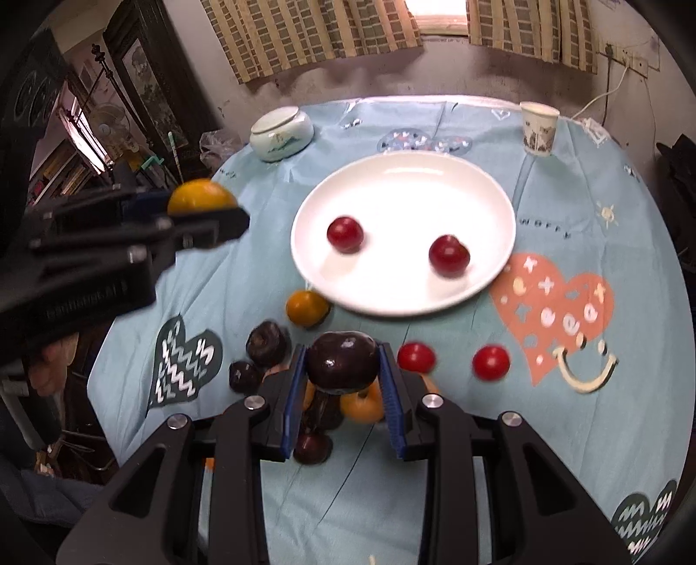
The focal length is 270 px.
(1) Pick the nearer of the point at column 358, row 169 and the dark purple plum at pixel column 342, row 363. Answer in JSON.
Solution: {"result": "dark purple plum at pixel column 342, row 363"}
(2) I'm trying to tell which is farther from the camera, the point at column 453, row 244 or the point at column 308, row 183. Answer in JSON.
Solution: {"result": "point at column 308, row 183"}
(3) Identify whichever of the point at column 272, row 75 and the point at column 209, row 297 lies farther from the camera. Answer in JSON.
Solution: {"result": "point at column 272, row 75"}
